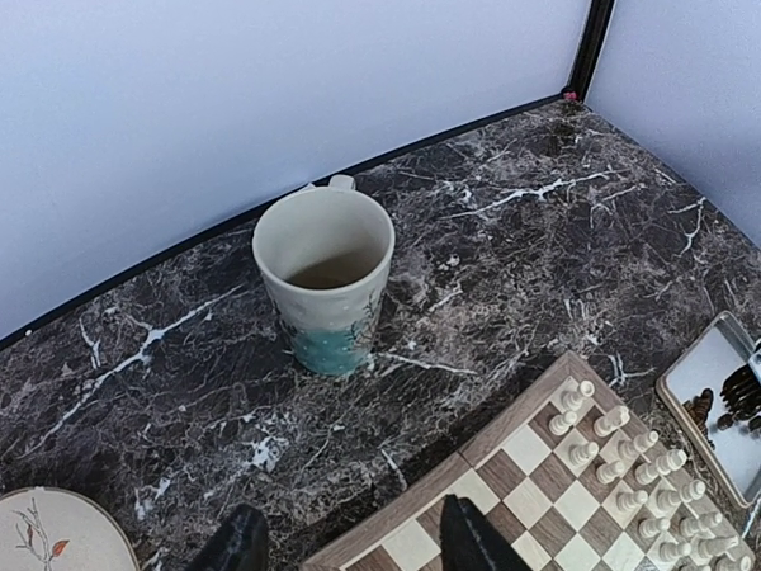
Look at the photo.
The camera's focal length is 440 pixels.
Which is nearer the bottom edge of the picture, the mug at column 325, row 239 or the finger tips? the finger tips
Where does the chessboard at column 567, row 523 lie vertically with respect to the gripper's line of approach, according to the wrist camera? 17.7 centimetres down
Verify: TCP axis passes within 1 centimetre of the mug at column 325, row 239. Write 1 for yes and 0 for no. 0
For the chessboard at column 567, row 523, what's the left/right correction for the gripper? 16.2 centimetres to the right
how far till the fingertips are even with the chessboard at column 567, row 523 10.8 centimetres
